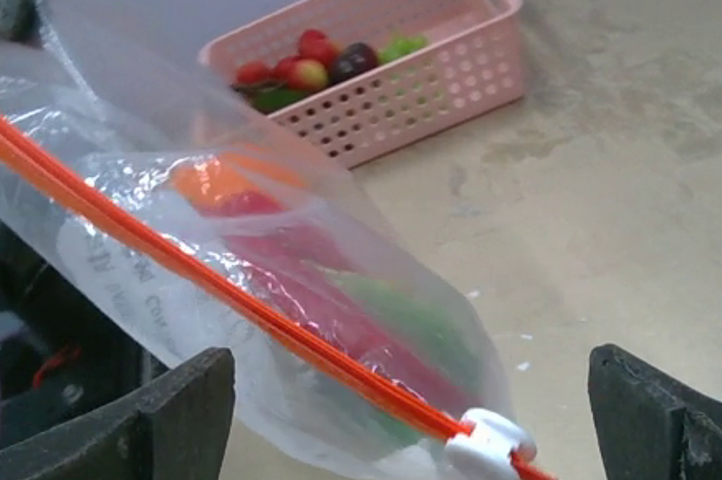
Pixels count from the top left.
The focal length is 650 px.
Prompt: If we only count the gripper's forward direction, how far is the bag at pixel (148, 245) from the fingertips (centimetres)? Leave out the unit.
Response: 2.5

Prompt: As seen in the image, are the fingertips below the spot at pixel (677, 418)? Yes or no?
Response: no

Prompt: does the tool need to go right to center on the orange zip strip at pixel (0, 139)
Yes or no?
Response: no

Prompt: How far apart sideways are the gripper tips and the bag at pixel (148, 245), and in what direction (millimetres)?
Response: left by 64

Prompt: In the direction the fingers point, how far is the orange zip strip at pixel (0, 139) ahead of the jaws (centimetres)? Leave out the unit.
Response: 5.1

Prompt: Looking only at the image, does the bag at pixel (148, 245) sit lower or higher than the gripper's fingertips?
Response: higher

